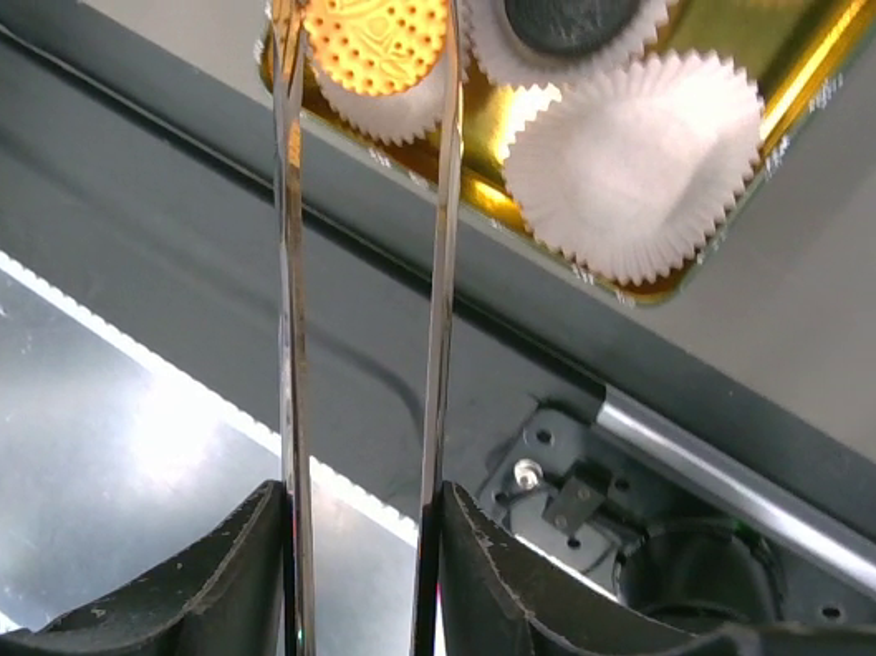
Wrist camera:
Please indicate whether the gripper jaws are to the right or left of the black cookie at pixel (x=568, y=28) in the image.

Left

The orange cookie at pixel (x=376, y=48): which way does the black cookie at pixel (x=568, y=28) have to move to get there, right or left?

Left

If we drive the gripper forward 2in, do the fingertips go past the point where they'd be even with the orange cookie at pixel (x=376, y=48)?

No

